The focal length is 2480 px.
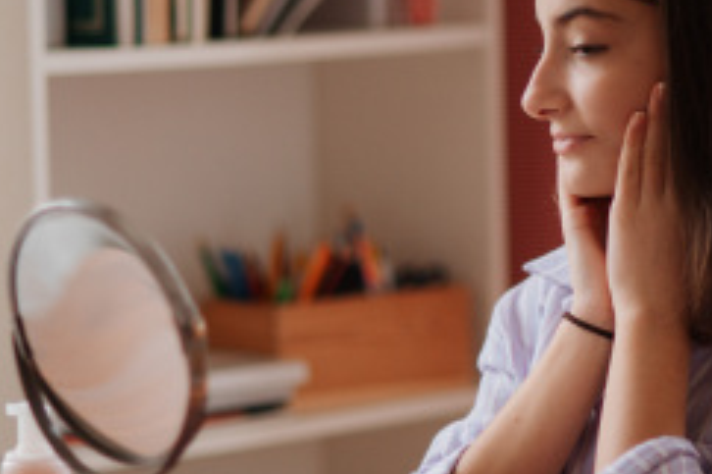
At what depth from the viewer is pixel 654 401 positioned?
5.65ft

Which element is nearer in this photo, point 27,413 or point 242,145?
point 27,413

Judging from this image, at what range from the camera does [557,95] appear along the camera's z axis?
1824 millimetres

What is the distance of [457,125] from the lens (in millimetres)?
3191

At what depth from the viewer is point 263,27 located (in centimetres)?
298

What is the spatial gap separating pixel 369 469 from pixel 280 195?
1.25 feet

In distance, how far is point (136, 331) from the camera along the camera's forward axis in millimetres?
1475

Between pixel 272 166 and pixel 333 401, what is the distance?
39 centimetres

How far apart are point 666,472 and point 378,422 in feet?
4.43

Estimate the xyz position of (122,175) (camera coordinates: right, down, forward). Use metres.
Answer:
(-0.29, -0.08, 3.13)

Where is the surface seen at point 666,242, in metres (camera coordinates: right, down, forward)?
(0.22, 0.00, 1.79)

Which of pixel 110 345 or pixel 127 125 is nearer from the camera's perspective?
pixel 110 345

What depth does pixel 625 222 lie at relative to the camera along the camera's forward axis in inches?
71.0

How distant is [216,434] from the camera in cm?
289

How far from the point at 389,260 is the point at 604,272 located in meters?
1.41

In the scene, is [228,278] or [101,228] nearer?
[101,228]

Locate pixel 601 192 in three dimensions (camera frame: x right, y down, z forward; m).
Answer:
(0.18, -0.03, 1.85)

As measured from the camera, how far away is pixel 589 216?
1877 mm

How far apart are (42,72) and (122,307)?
1.27m

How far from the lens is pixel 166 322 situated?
1446 mm

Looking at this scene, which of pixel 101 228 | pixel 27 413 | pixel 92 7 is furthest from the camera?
pixel 92 7

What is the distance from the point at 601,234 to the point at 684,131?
0.44 ft

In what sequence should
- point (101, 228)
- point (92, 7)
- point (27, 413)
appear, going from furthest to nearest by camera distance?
point (92, 7)
point (27, 413)
point (101, 228)
